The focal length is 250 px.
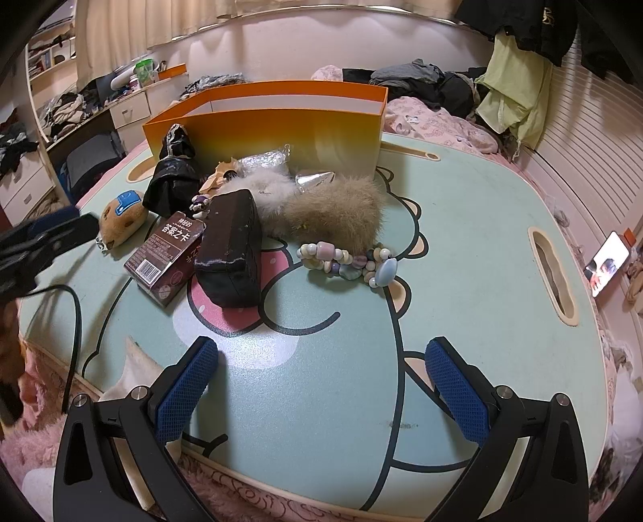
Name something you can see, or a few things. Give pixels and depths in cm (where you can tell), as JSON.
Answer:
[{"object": "tan fur ball", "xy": [334, 209], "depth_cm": 11.8}, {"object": "brown card box", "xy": [169, 253], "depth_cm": 12.6}, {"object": "dark pouch", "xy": [233, 249], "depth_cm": 10.2}, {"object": "bead bracelet", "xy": [346, 263]}, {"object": "black cable", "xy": [77, 321]}]

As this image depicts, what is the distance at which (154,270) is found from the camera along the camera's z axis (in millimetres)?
119

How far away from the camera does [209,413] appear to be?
9.2 cm

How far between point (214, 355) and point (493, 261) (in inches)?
7.34

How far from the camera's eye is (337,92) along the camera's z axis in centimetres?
22.8

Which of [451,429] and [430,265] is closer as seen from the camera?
[451,429]

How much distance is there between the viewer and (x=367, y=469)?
0.08 meters

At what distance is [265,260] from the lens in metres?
0.15

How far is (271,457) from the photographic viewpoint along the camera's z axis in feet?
0.27

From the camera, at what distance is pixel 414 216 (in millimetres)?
175

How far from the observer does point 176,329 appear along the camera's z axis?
11.8 centimetres

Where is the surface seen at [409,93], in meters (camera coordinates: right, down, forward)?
(0.362, -0.718, 0.771)

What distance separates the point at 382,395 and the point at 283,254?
0.10m

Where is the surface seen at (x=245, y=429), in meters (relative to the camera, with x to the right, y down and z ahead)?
(-0.033, 0.070, 0.089)

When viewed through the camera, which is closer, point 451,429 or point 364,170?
point 451,429

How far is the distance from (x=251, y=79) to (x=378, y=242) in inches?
60.66

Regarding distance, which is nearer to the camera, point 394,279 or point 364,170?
point 394,279

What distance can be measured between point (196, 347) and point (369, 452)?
88 millimetres
